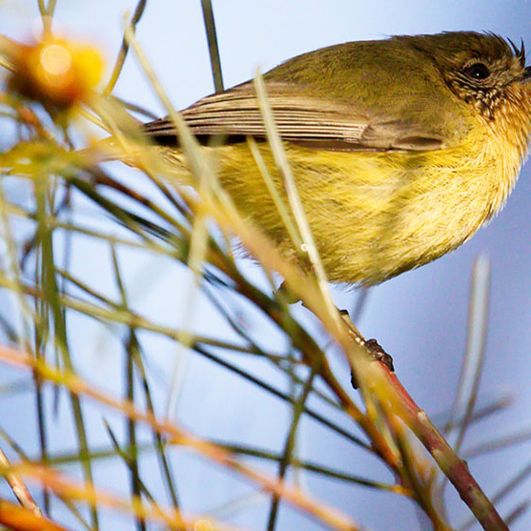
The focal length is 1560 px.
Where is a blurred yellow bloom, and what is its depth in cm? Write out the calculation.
Pixel: (56, 71)
Opposite edges: (14, 72), (103, 68)
Apparent size = sqrt((103 - 14)^2 + (72 - 68)^2) = 89 px
Physical size: about 1.2 cm
Distance from the camera = focal length * physical size / apparent size = 1560 * 1.2 / 89 = 21.0 cm
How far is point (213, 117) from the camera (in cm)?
38.9
